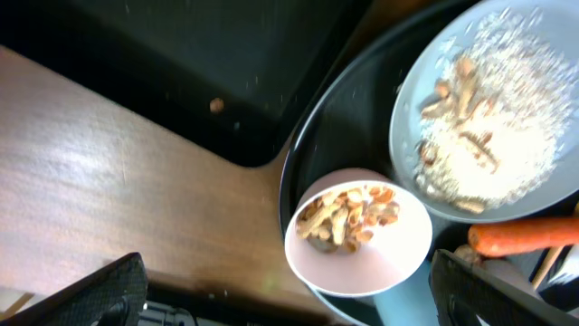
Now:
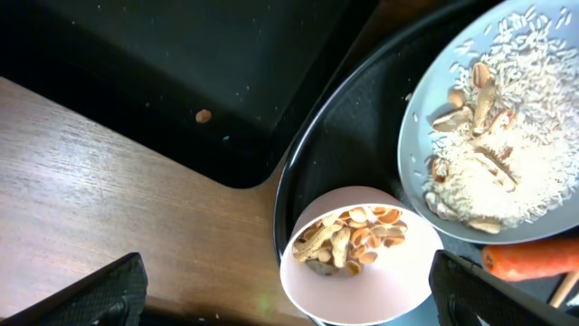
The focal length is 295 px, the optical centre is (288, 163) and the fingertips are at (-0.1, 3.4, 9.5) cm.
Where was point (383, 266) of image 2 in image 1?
[378, 244]
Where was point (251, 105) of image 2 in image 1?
[259, 95]
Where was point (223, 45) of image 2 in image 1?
[235, 41]
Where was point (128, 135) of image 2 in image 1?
[150, 119]
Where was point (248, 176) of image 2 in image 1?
[255, 156]
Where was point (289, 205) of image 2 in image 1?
[293, 188]
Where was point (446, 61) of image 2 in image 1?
[433, 54]
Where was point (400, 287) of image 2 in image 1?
[394, 263]
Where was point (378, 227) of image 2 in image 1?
[373, 207]
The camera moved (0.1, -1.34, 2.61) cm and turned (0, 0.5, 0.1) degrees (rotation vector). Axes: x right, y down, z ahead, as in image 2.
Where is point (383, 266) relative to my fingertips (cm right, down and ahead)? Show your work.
In image 1: (378, 244)
Lens distortion: small
Corrected for the turn = (378, 244) rotated by (0, -0.5, -0.1) degrees = (375, 244)
Disparity in y = 244 − 266 = -22 px
Pixels from centre = 244 − 163 = 81 px
Depth = (focal length × move down − pixels from centre × move ahead) / disparity = (295 × (-1.34) − 81 × 2.61) / (-22) = (-395.3 − 211.41) / (-22) = -606.71 / (-22) = 27.6 cm
Right of the camera = (x − centre x) × depth / focal length = (383 − 288) × 27.6 / 295 = 8.9 cm
Down from the camera = (y − centre y) × depth / focal length = (266 − 163) × 27.6 / 295 = 9.6 cm
Offset = (right, down, depth) − fingertips = (8.9, 9.6, 27.6) − (-0.1, 3.4, 9.5) = (9.0, 6.2, 18.1) cm
Would closing now pinch that exact spot? no
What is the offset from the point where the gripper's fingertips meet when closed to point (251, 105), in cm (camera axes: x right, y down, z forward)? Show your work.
In image 1: (259, 95)
Lens distortion: small
Corrected for the turn = (259, 95) rotated by (0, -0.5, -0.1) degrees = (256, 95)
Disparity in y = 95 − 105 = -10 px
Pixels from centre = 95 − 163 = -68 px
Depth = (focal length × move down − pixels from centre × move ahead) / disparity = (295 × (-1.34) − (-68) × 2.61) / (-10) = (-395.3 − (-177.48)) / (-10) = -217.82 / (-10) = 21.8 cm
Right of the camera = (x − centre x) × depth / focal length = (251 − 288) × 21.8 / 295 = -2.7 cm
Down from the camera = (y − centre y) × depth / focal length = (105 − 163) × 21.8 / 295 = -4.3 cm
Offset = (right, down, depth) − fingertips = (-2.7, -4.3, 21.8) − (-0.1, 3.4, 9.5) = (-2.6, -7.7, 12.3) cm
Would closing now pinch that exact spot? no
